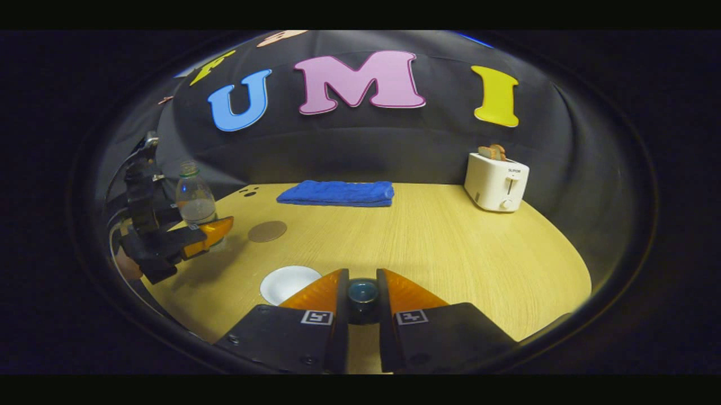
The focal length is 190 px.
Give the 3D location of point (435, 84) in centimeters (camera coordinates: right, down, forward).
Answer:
(23.4, -44.2, 40.8)

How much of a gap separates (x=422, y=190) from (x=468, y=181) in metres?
0.177

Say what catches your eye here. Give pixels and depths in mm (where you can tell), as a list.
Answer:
- held bottle (194, 198)
- wooden table (450, 253): 299 mm
- teacup lid (362, 297): 107 mm
- folded blue towel (338, 193): 550 mm
- round brown coaster (267, 231): 408 mm
- white toaster (495, 181): 368 mm

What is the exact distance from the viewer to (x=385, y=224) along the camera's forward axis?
413 mm

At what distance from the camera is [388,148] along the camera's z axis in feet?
1.891

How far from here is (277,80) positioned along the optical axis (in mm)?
431

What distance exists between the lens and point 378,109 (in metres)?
0.494

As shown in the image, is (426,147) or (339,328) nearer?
(339,328)

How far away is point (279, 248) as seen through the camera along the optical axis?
1.143 feet

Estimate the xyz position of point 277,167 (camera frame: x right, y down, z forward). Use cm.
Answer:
(-34.5, -18.5, 66.1)

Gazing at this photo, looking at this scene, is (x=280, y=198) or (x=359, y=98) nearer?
(x=359, y=98)

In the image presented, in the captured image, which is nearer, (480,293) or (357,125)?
(480,293)

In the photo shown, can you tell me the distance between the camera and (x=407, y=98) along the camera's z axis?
0.456 metres

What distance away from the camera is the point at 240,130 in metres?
0.550

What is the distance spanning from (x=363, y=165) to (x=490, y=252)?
0.504 metres

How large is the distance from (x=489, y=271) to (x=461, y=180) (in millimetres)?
475

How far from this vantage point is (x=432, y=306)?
0.265ft

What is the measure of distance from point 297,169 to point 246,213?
0.277 m
